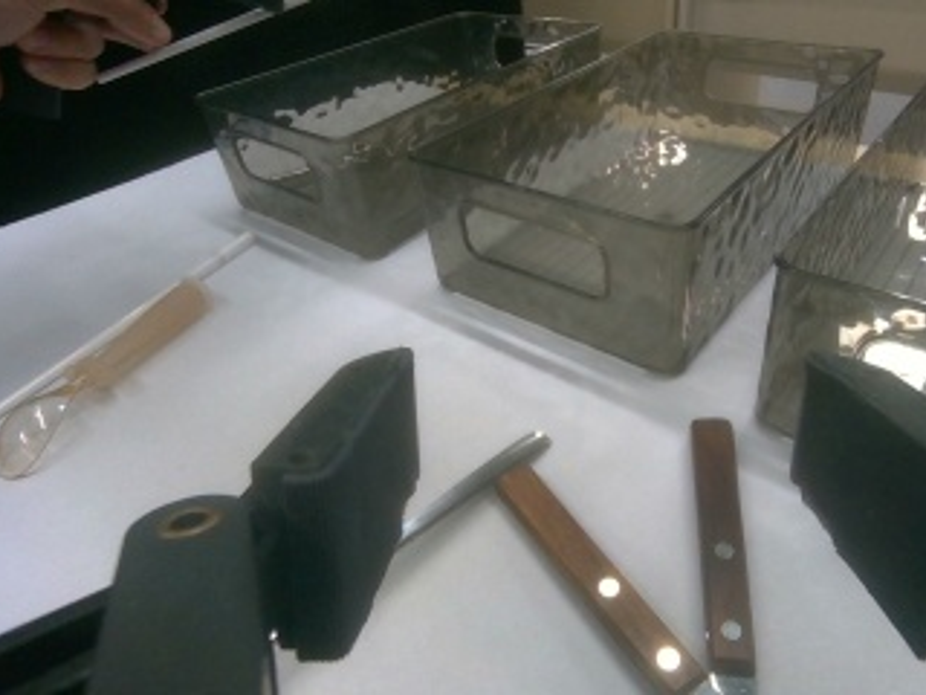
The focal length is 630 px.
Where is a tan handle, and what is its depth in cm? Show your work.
Location: (180, 305)
Opposite edges: (84, 384), (204, 288)
Size in the image = sqrt((204 - 84)**2 + (384 - 288)**2) = 154 px
Actual size ~ 7.7 cm
Depth = focal length * actual size / size in the image = 630 * 7.7 / 154 = 31.5 cm
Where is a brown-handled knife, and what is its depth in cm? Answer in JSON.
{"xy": [719, 499], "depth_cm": 22.0}
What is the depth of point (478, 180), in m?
0.281
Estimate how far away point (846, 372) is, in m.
0.088
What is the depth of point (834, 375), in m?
0.087
